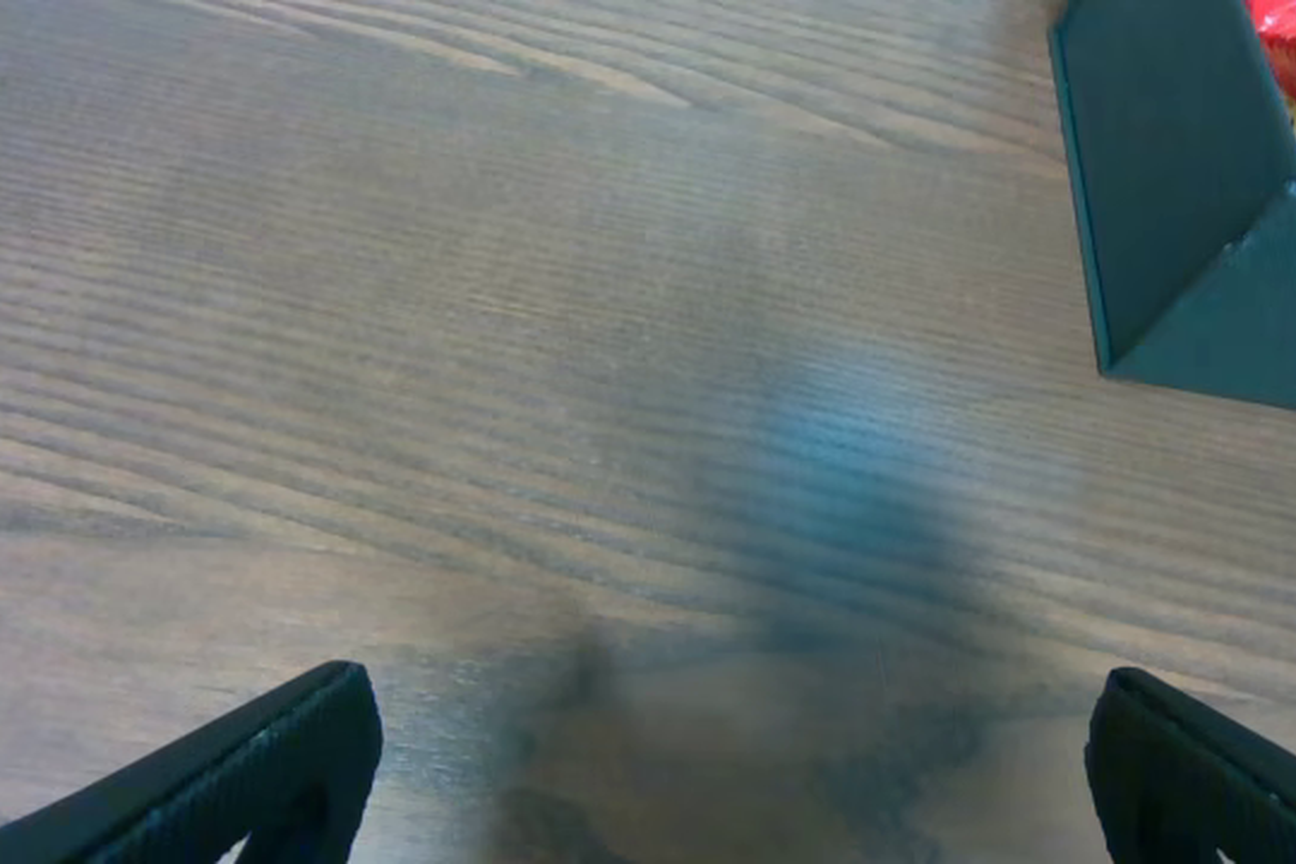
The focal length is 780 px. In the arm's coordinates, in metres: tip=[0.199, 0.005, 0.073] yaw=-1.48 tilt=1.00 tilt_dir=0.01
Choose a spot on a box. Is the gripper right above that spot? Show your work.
Box: pixel (1290, 289)
Where the gripper would land: (671, 790)
Offset right in the image ≈ 0.147 m
Offset up in the image ≈ 0.113 m
Image right, in the arm's axes = (cos(yaw), sin(yaw)) = (cos(-1.48), sin(-1.48)) = (0.091, -0.996)
Image up, in the arm's axes = (-sin(yaw), cos(yaw)) = (0.996, 0.091)
Move = offset right * image right + offset up * image up = 0.147 * (0.091, -0.996) + 0.113 * (0.996, 0.091) = (0.126, -0.136) m
Goal = tip + move = (0.199, 0.005) + (0.126, -0.136) = (0.325, -0.131) m
Length of the move = sqrt(0.126^2 + (-0.136)^2) = 0.185 m
Lined up (within 0.02 m)? 0.185 >= 0.02, so no
